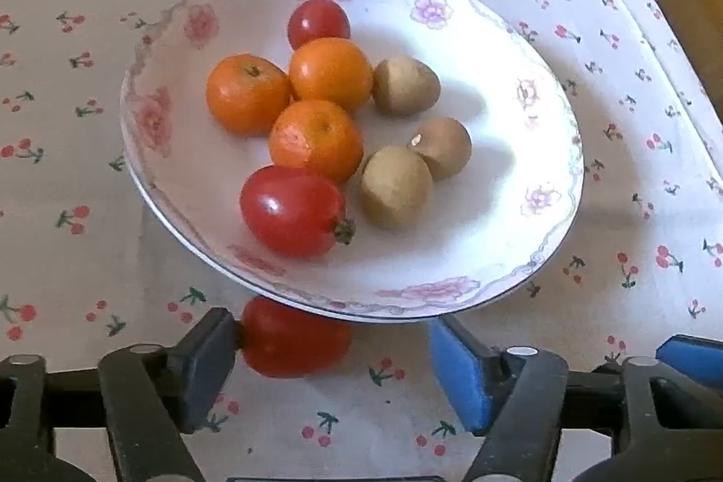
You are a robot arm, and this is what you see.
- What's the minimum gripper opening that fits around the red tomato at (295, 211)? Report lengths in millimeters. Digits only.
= 33
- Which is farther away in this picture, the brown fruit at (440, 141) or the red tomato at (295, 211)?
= brown fruit
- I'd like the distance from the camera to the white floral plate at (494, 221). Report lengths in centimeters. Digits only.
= 21.3
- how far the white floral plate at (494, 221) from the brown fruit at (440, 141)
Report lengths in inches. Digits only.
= 1.5
